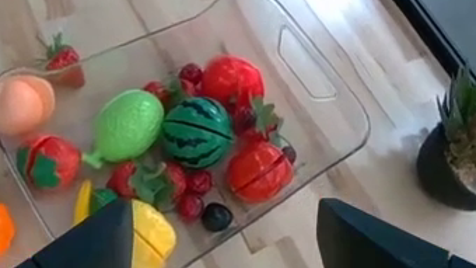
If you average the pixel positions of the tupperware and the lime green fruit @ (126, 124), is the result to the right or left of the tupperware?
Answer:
Left.
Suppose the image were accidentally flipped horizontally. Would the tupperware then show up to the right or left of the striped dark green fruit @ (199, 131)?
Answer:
Left.
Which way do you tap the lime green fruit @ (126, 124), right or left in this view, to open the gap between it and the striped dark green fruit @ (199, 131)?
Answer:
Left.
